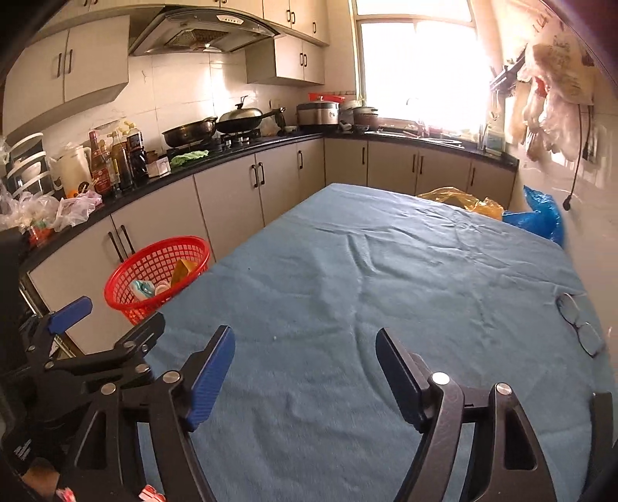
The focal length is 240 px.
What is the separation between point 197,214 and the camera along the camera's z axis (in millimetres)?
942

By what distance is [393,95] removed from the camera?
5.278 ft

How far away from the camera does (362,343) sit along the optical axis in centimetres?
21.9

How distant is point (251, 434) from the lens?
15.0cm

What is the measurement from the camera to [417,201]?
1.700 feet

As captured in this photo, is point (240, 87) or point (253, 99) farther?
point (253, 99)

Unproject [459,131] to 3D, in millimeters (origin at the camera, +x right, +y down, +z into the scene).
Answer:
(1307, -1135, 1437)

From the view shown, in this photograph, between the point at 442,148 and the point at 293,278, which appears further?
the point at 442,148

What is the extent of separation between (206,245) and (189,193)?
0.637 metres

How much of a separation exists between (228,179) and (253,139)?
48.1 centimetres

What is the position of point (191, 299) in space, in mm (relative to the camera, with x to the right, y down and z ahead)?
(-146, 42, 277)

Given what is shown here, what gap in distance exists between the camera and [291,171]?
1.427 m

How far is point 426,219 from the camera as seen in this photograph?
440 millimetres

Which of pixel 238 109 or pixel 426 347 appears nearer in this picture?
pixel 426 347

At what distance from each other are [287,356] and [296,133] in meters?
1.757

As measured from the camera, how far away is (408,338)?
0.219 m

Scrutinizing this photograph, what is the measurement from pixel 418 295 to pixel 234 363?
224mm

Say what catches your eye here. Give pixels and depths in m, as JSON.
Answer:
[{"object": "blue-clothed bench", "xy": [386, 270], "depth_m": 0.311}]
